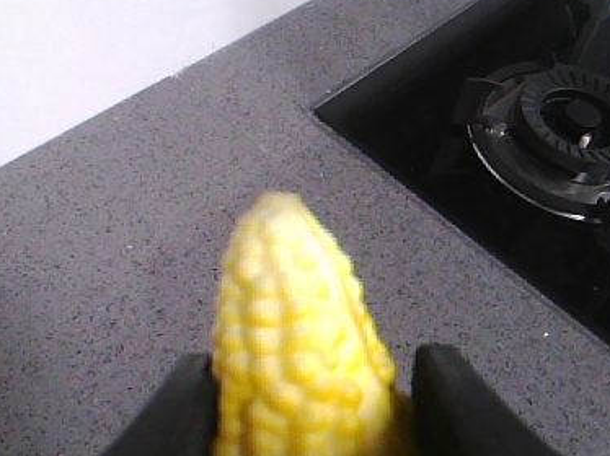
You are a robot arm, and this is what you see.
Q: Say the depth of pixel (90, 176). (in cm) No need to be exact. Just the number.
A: 60
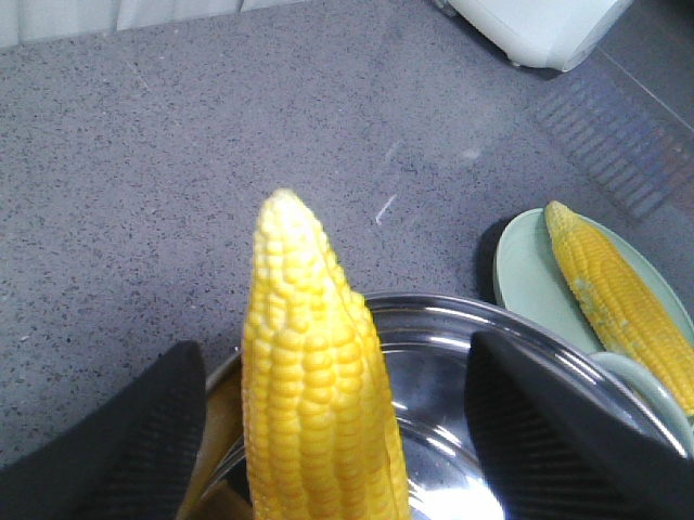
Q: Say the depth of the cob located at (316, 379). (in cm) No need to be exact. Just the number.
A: 14
